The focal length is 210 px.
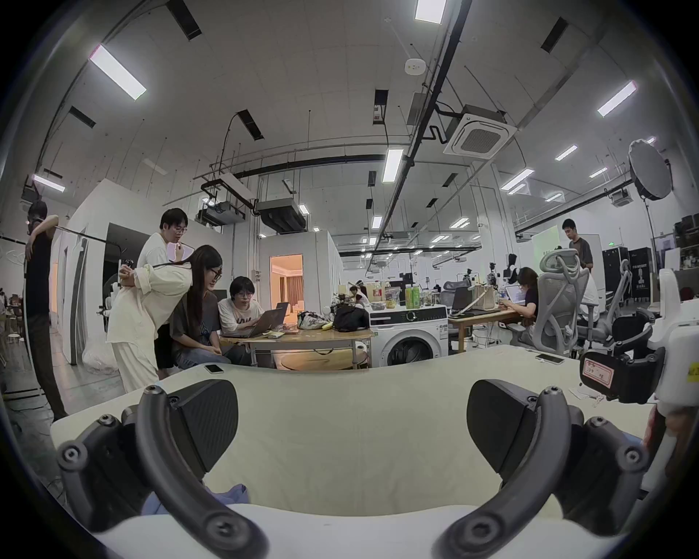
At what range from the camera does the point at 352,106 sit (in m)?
3.75

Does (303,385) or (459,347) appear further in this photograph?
(459,347)

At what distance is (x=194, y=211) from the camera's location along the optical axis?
4755mm

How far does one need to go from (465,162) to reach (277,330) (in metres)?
7.64

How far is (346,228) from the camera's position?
860.0cm

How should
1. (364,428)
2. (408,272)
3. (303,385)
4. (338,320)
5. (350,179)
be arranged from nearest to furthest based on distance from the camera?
(364,428), (303,385), (338,320), (350,179), (408,272)

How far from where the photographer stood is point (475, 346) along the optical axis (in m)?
2.81

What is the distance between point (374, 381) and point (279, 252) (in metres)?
6.13

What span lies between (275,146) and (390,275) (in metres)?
6.40

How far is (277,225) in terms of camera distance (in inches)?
227.04

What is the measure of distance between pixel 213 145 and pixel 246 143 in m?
0.97

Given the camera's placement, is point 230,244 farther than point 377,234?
No

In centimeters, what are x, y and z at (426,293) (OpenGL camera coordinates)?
(58.9, -10.6, -153.2)

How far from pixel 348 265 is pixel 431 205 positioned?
462.6cm

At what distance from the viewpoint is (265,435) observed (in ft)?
1.49

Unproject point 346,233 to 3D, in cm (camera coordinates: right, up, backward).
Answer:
(-15.8, 197.3, -860.4)

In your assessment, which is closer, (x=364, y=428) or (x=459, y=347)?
(x=364, y=428)

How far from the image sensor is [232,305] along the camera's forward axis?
1.61 metres

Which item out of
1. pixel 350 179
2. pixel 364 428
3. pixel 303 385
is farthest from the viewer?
pixel 350 179

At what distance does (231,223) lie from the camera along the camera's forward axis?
5.59m

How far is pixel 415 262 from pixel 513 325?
23.851 feet

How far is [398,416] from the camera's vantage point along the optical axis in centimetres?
55.6

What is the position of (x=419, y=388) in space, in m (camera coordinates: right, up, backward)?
(0.287, -0.444, -0.749)
